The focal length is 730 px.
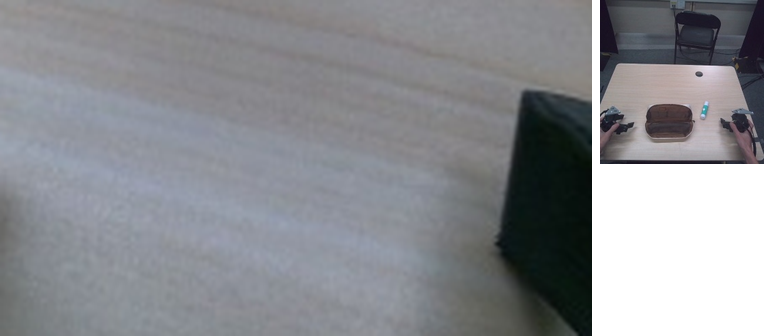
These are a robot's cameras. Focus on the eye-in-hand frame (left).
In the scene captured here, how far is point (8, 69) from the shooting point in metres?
0.112

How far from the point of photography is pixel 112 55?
0.380 feet

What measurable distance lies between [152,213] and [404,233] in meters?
0.037

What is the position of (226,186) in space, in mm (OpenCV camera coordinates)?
(-11, 3, 111)

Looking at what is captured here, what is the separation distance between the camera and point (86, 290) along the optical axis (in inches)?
4.01

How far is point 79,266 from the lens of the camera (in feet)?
0.337

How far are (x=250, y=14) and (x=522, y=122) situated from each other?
0.050 m

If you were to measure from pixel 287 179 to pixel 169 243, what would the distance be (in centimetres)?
2.0

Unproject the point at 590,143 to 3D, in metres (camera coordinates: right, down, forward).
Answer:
(0.030, -0.003, 0.083)

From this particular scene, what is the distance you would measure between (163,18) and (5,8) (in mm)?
27

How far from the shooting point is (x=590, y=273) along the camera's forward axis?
0.084 m

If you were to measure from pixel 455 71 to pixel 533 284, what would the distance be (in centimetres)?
3.7

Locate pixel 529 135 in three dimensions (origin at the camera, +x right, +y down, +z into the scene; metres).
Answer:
(0.027, -0.004, 0.091)

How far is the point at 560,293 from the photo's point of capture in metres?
0.089

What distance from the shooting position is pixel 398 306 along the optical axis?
0.356 ft

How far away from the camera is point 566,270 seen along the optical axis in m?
0.088

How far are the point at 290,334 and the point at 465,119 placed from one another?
0.045m

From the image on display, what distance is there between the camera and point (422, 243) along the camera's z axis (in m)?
0.113
